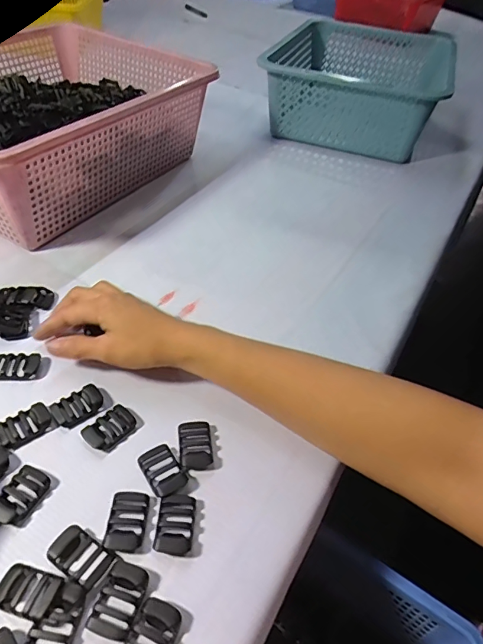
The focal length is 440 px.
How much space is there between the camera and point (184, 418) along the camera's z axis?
0.353m

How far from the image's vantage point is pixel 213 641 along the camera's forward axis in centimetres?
25.6

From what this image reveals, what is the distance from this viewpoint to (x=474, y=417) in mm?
270

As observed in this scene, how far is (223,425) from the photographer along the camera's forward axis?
0.351 metres

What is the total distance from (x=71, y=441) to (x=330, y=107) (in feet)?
2.035

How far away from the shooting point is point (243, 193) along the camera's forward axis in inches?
23.48

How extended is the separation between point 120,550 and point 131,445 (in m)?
0.076

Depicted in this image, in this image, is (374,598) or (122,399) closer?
(122,399)

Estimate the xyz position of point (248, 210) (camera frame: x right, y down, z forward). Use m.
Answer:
(0.009, -0.146, 0.577)

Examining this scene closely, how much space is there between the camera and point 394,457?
0.290 meters

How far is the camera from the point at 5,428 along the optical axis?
33.1cm

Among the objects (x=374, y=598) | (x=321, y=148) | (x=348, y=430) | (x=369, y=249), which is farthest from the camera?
(x=321, y=148)

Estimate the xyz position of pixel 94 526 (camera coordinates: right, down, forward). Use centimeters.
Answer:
(-9.7, 13.6, 29.1)

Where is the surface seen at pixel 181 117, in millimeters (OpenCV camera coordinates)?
(-82, -279, 604)

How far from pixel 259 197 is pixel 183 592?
470 millimetres

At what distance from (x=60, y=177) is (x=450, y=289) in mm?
979

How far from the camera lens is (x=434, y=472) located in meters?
0.273

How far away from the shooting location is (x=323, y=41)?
3.039 feet

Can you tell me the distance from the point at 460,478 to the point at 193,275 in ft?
1.181

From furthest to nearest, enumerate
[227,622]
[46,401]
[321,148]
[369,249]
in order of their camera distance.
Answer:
1. [321,148]
2. [369,249]
3. [46,401]
4. [227,622]

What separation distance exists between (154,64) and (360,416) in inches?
23.70

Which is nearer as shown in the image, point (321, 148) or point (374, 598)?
point (374, 598)

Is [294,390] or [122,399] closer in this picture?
[294,390]
